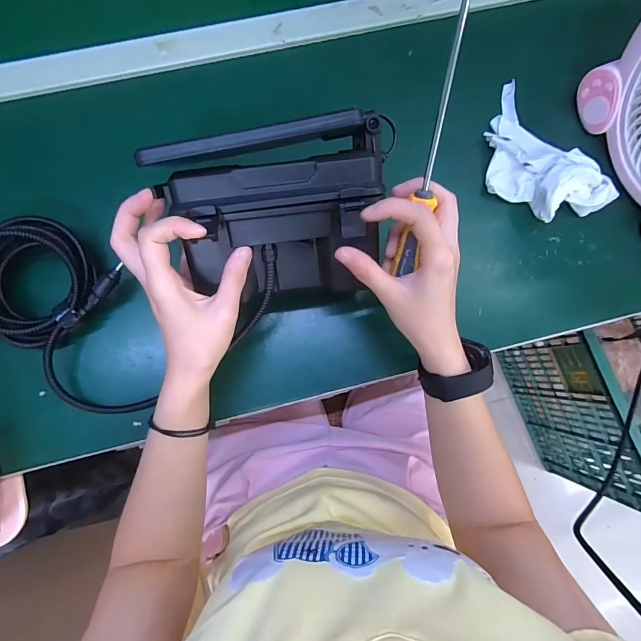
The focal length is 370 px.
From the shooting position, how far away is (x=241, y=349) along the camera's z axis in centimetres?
40.2

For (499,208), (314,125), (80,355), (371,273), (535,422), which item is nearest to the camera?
(314,125)

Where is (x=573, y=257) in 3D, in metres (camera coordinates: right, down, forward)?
(0.287, -0.071, 0.426)

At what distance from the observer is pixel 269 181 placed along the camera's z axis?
0.291 m

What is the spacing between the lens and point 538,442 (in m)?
1.068

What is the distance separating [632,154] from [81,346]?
622 mm

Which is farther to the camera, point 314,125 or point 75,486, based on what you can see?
point 75,486

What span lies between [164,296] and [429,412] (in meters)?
0.266

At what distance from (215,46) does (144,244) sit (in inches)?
12.21

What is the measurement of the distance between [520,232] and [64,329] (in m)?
0.493

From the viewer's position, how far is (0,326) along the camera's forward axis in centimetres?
35.5

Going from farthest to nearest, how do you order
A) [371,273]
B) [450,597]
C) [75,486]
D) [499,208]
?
[75,486]
[499,208]
[371,273]
[450,597]

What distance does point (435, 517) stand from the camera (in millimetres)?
444

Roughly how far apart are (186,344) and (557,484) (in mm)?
1111

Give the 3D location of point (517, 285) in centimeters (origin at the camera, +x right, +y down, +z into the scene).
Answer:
(22.8, -4.0, 43.2)

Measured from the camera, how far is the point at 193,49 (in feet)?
1.403

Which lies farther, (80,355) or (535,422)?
(535,422)

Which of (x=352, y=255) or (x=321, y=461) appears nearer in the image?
(x=352, y=255)

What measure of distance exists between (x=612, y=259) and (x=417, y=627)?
425 millimetres

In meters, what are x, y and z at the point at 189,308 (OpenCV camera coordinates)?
(-0.099, -0.009, 0.283)

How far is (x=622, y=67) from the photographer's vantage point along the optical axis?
0.381 m

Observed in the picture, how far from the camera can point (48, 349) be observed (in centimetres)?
36.4

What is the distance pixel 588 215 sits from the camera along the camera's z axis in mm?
423
